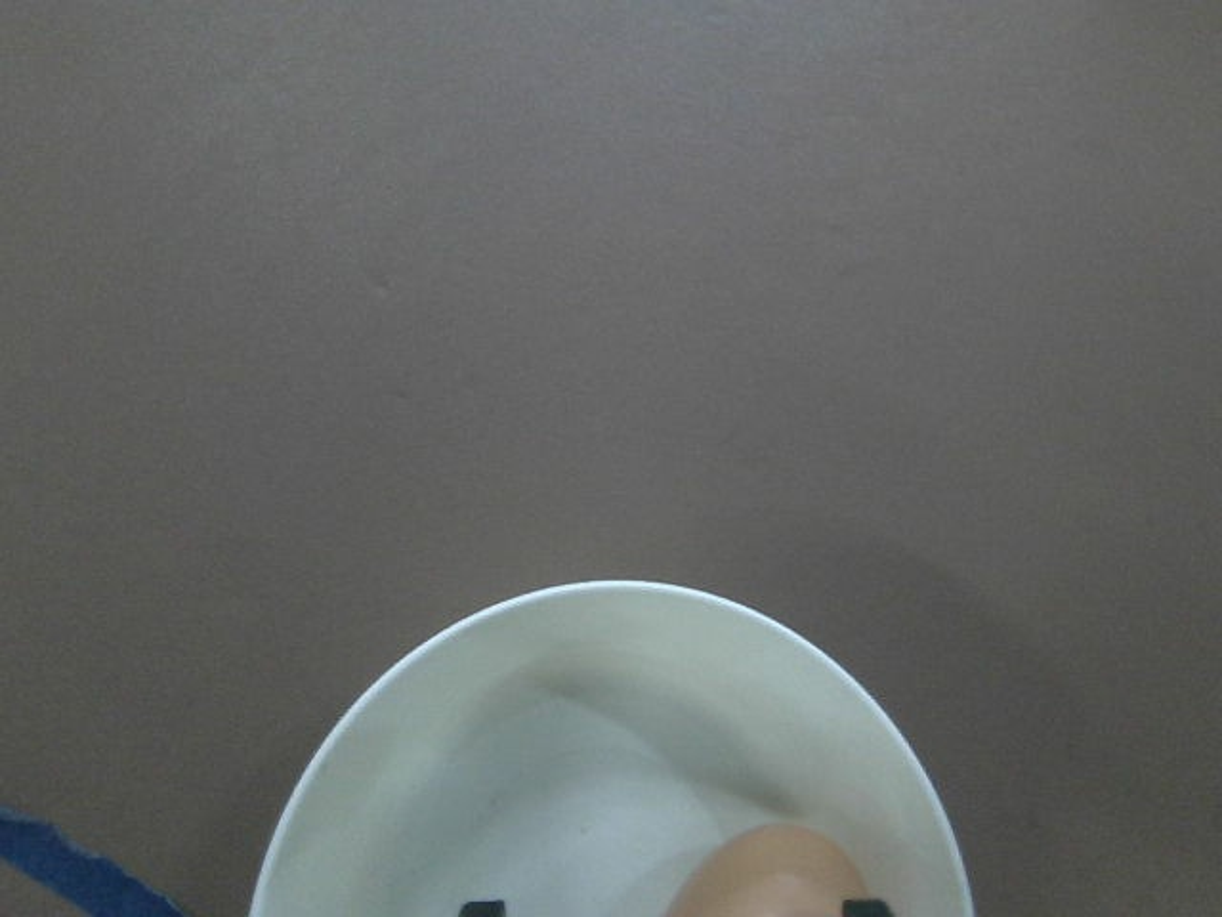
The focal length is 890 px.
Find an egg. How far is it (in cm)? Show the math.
Location: (778, 870)
Edges: (695, 871), (858, 871)
Size in pixels = 858 - 695 = 163 px
Real size ~ 3.4 cm
Depth = focal length * real size / size in pixels = 890 * 3.4 / 163 = 18.6 cm
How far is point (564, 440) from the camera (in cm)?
21.0
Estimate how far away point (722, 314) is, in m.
0.22
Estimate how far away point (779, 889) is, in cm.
17.8
